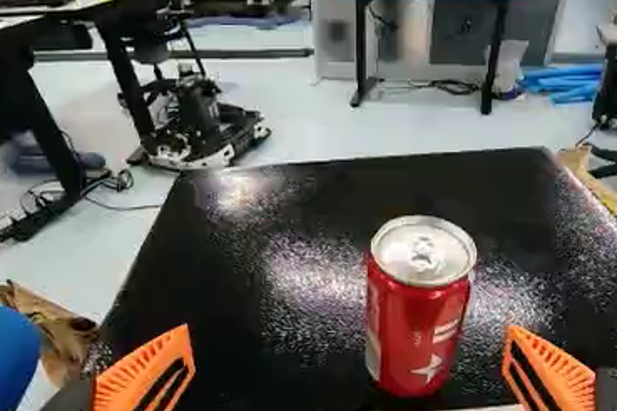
Check whether the red can measures more than 5 inches from side to side.
no
Tell me how long the red can is, end to end. Round it.
About 4 inches.
Let me know the depth of the red can. Round it.
The camera is 8 inches from the red can.
